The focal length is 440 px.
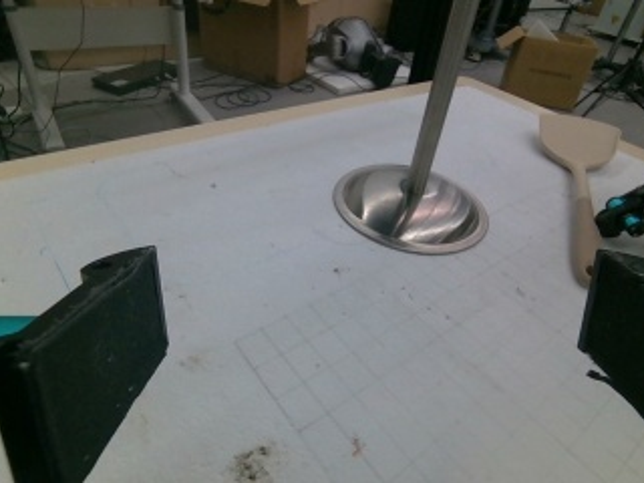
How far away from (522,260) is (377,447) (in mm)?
223

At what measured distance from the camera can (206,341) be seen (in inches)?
10.97

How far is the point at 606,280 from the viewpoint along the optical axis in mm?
88

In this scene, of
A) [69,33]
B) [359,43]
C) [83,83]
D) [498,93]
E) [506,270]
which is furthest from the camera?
[359,43]

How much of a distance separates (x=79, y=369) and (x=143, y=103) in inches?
88.48

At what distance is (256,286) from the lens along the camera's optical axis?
32.1 centimetres

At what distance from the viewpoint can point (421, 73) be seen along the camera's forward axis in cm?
181.2

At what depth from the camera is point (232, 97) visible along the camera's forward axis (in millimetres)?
2208

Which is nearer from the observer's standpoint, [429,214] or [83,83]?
[429,214]

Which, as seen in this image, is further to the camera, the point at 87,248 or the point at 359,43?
the point at 359,43

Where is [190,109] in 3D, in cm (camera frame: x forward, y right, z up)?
(189.8, -57.1, 57.2)

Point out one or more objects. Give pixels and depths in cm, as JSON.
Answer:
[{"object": "spatula", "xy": [584, 151], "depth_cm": 53.7}]

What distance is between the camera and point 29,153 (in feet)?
5.143

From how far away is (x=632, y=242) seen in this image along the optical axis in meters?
0.419

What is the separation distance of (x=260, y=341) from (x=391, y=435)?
0.323 feet

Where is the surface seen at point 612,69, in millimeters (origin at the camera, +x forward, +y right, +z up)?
(3043, 2063, 1222)

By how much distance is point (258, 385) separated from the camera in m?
0.258

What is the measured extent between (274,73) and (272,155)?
203.7 cm
